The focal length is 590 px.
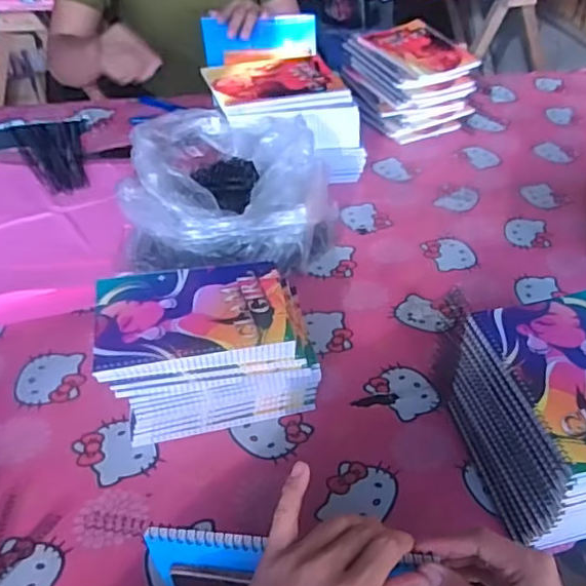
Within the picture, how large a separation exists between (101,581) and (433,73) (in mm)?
1020

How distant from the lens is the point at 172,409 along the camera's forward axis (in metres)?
0.639

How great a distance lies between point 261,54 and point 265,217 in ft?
1.701

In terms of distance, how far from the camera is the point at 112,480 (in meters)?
0.612

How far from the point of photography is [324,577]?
0.324m

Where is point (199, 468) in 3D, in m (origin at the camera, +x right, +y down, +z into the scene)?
(-0.094, 0.185, 0.616)

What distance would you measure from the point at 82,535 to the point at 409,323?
17.94 inches

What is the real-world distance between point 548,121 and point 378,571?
1182mm

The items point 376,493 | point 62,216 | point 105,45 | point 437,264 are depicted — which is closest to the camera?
point 376,493

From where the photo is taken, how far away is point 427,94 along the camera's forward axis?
1.153 m

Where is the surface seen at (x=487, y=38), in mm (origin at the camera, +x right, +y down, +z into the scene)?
(810, -1004, 2528)

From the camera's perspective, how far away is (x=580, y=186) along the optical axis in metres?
1.045

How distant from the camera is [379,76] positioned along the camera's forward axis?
1221mm

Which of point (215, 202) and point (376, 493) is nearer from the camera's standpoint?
point (376, 493)

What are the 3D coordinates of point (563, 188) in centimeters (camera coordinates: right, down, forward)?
(48.8, -18.3, 104.7)

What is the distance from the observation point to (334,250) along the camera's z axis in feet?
2.982

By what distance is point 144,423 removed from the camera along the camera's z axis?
63.4cm

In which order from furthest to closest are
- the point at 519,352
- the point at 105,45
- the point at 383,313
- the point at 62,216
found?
the point at 105,45
the point at 62,216
the point at 383,313
the point at 519,352

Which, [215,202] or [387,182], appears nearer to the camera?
[215,202]

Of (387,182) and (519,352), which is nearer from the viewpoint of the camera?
(519,352)

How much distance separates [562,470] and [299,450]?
0.943 feet

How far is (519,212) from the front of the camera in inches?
38.75

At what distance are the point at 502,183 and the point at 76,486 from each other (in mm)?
842
